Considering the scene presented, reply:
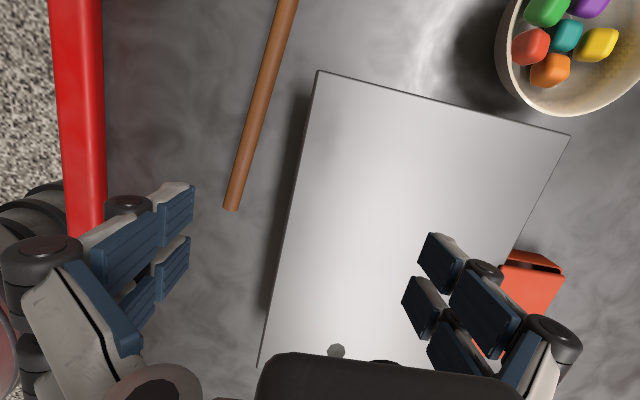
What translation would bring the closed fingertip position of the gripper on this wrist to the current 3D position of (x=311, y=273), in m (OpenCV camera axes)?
(-0.003, 0.056, 0.161)

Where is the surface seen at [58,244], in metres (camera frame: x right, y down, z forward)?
(-0.067, 0.011, 0.071)

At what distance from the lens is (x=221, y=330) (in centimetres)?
39.2

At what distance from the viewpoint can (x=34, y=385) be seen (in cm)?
7.3

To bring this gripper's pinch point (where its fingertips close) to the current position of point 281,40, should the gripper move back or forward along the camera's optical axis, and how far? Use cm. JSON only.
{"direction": "forward", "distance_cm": 10.9}

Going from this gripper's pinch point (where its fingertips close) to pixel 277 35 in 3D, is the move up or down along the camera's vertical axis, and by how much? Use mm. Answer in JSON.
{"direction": "up", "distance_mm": 178}

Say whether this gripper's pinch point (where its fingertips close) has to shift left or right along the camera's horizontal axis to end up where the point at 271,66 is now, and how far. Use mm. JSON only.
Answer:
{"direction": "left", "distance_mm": 40}

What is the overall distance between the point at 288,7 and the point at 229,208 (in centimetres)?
20.6

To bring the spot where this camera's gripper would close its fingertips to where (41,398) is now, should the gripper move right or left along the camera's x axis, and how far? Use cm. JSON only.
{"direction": "left", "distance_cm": 6.5}

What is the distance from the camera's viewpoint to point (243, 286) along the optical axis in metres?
0.368

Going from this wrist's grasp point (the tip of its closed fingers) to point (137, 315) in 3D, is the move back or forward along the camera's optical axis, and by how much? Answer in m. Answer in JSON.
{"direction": "back", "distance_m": 0.047}

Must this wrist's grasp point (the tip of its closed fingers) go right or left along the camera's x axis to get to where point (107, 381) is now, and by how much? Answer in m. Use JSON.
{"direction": "left", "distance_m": 0.032}

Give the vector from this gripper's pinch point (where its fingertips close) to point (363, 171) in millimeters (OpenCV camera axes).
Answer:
(49, -54, 123)

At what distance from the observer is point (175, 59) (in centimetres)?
27.2

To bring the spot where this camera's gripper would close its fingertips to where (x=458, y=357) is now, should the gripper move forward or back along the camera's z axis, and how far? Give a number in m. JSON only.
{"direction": "back", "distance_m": 0.039}

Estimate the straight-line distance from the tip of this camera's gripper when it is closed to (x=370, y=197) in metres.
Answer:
0.148

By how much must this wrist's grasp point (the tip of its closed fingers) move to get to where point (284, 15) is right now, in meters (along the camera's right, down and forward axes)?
(-0.026, -0.192, 0.101)

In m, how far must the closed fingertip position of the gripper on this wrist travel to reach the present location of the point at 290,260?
0.160
